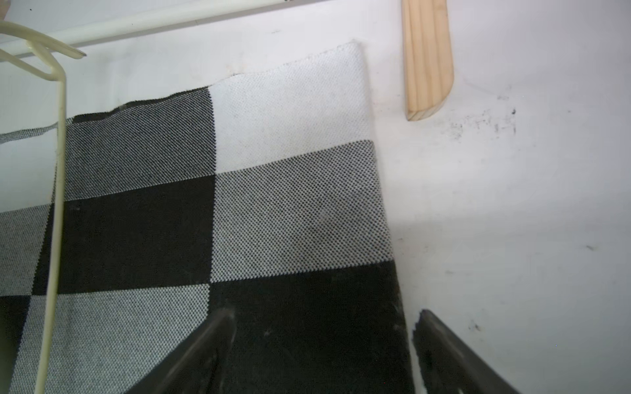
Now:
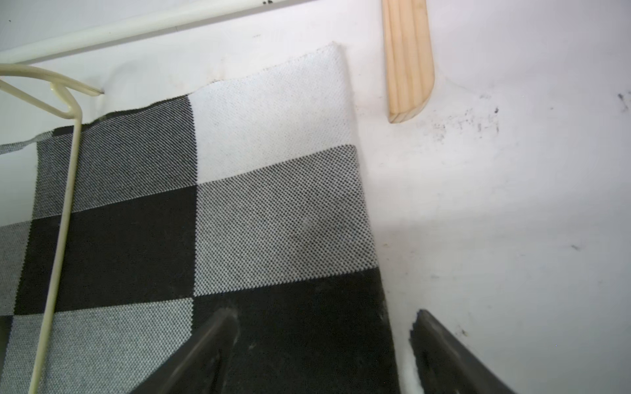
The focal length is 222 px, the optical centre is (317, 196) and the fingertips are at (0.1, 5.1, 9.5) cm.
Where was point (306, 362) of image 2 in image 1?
[320, 350]
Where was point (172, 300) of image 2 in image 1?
[188, 286]
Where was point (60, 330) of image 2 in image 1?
[77, 311]
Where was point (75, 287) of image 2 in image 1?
[92, 270]
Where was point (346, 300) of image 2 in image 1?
[362, 291]
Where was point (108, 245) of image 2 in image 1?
[126, 230]
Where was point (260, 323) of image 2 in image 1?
[276, 310]
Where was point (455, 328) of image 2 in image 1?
[468, 323]
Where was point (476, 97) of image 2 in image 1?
[494, 98]
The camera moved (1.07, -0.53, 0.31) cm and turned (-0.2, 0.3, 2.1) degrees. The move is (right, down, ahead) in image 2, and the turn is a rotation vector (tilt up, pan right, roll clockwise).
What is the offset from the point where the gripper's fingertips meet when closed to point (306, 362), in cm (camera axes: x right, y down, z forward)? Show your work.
Same point in image 1: (320, 350)
Lens distortion: small
Without the rotation = (320, 350) rotated by (0.2, -0.3, -2.1) degrees = (324, 349)
Disparity in x = 324 - 306 = 18 px
Pixels from centre = 324 - 317 = 7 px
Depth = (focal length · move right - pixels from centre · move ahead) / disparity = (222 · 1.07 - 7 · 0.31) / 18 = (237.54 - 2.17) / 18 = 235.37 / 18 = 13.1 cm
Right of the camera ≈ -0.7 cm
Down from the camera ≈ 9.2 cm
From the fingertips = (right, down, depth) - fingertips = (-0.7, 9.2, 13.1) - (0.1, 5.1, 9.5) = (-0.8, 4.1, 3.6) cm
Between the fingers? no
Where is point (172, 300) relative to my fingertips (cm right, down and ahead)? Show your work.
Same point in image 1: (188, 286)
Lens distortion: small
Without the rotation = (188, 286) rotated by (0.2, -0.3, -2.1) degrees = (190, 290)
Disparity in x = 190 - 172 = 18 px
Pixels from centre = 190 - 317 = -127 px
Depth = (focal length · move right - pixels from centre · move ahead) / disparity = (222 · 1.07 - (-127) · 0.31) / 18 = (237.54 - (-39.37)) / 18 = 276.91 / 18 = 15.4 cm
Right of the camera ≈ -10.1 cm
Down from the camera ≈ 6.8 cm
From the fingertips = (right, down, depth) - fingertips = (-10.1, 6.8, 15.4) - (0.1, 5.1, 9.5) = (-10.2, 1.7, 5.9) cm
Between the fingers? no
